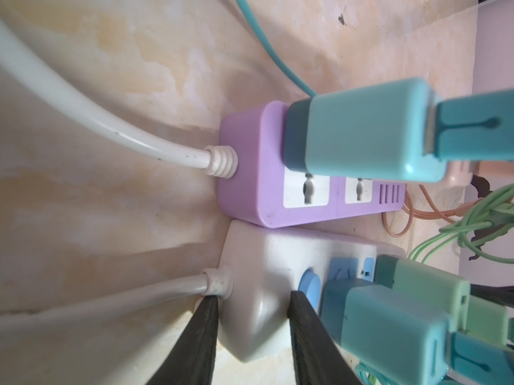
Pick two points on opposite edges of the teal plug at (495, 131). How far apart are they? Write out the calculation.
Physical span ≈ 1.6 cm
Edges: (495, 92), (495, 159)
Span in the image = 159 − 92 = 67 px
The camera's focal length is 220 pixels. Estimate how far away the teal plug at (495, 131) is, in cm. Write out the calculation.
Depth = focal length × physical span / span in the image = 220 × 1.6 / 67 = 5.3 cm
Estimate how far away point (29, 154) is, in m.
0.07
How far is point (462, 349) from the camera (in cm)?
9.4
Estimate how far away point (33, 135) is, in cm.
6.5
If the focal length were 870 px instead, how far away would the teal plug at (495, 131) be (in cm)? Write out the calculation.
Depth = focal length × physical span / span in the image = 870 × 1.6 / 67 = 20.8 cm
